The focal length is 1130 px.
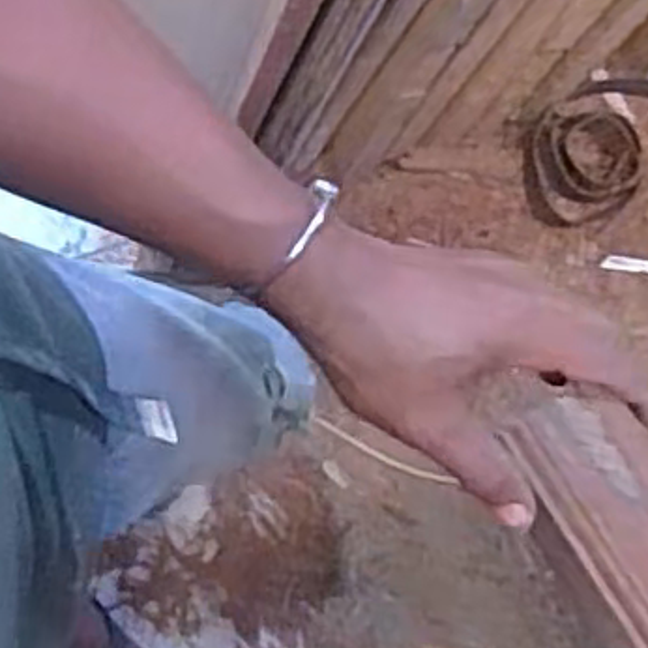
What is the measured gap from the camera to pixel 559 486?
1.517ft

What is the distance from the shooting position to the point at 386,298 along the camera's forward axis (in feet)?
1.446

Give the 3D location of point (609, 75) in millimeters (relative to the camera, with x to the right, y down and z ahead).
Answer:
(346, -302, 1378)

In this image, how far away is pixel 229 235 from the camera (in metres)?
0.415

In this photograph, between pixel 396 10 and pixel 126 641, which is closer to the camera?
pixel 396 10

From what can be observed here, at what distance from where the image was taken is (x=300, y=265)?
1.404ft

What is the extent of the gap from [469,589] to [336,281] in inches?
36.39

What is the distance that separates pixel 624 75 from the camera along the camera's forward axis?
4.524 feet

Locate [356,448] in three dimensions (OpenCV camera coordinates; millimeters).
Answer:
(37, 145, 1344)

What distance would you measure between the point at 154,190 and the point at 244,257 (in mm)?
43

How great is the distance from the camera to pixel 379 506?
4.388 ft

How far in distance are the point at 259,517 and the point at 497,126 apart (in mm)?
548

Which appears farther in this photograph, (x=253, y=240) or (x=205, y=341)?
(x=205, y=341)

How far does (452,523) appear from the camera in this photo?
131.6cm

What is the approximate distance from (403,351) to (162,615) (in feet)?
3.129

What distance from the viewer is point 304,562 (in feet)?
4.371

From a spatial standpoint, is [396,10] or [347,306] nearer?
[347,306]

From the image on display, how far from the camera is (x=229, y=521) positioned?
133.8cm

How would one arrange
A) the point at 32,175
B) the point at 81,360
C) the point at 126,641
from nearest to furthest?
the point at 32,175 < the point at 81,360 < the point at 126,641

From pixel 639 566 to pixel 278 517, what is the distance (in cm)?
91.1

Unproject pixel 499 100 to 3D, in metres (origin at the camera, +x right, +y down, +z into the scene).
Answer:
(0.200, -0.256, 1.291)

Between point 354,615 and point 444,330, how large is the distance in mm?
935

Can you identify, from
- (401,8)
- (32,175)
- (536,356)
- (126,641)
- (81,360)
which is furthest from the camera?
(126,641)
